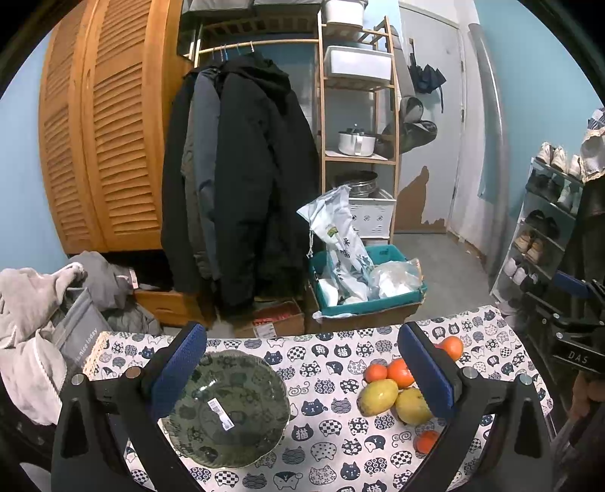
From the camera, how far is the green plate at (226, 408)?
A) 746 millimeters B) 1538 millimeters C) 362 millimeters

C

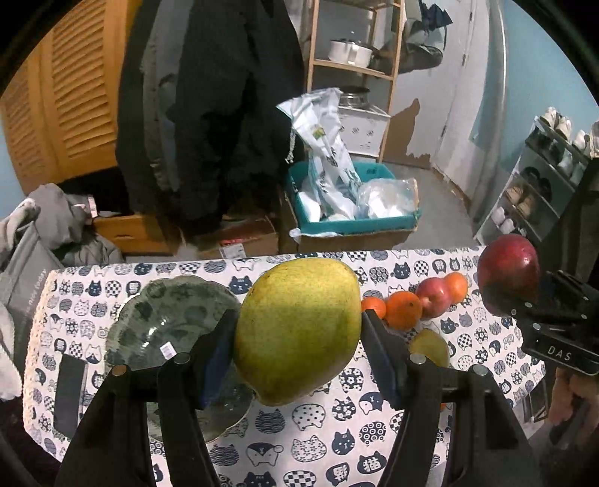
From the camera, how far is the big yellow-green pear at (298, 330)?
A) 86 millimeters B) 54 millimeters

A

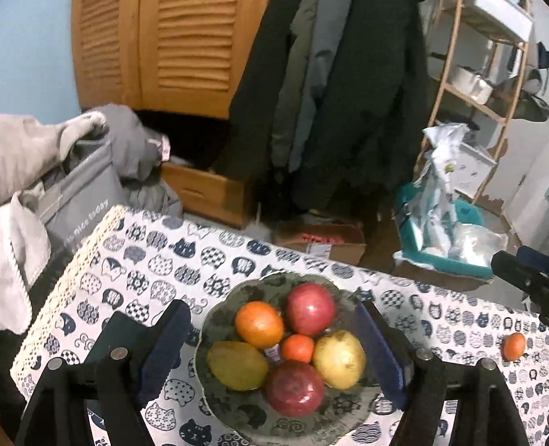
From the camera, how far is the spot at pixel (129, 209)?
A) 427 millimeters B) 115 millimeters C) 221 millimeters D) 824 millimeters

A

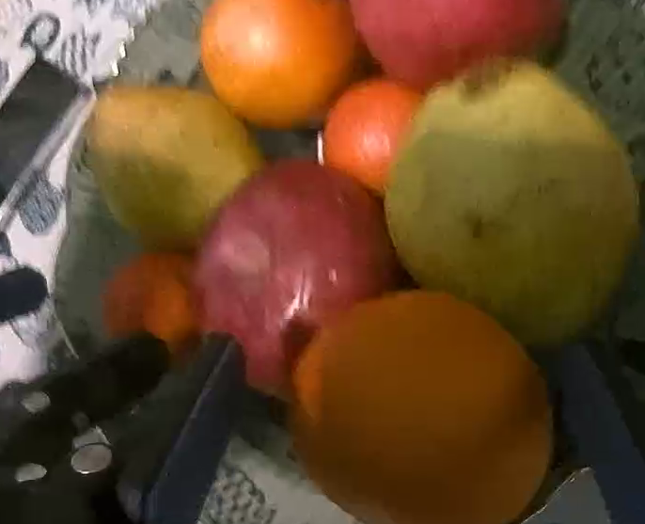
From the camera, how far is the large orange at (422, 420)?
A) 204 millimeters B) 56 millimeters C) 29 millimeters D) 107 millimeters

D

